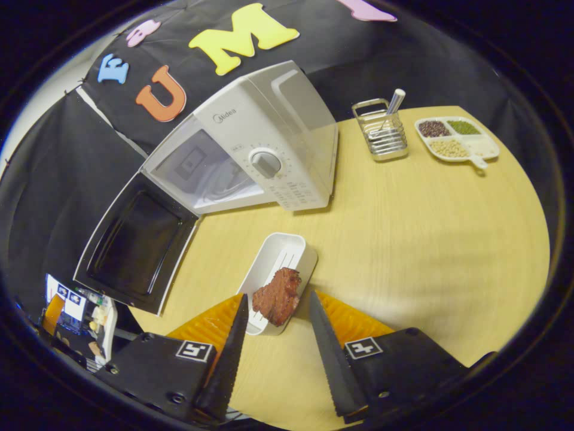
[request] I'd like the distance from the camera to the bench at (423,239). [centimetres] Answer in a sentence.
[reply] The camera is separated from the bench at (423,239) by 21.1 cm.
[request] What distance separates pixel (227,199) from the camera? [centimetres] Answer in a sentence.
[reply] The estimated depth of pixel (227,199) from the camera is 45.9 cm.
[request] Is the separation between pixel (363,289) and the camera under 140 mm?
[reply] No.
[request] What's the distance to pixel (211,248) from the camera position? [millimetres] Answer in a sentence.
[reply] Looking through the camera, pixel (211,248) is about 429 mm away.
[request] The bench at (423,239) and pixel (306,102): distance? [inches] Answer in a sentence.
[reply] The distance from the bench at (423,239) to pixel (306,102) is 12.3 in.
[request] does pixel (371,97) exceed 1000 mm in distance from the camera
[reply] No.
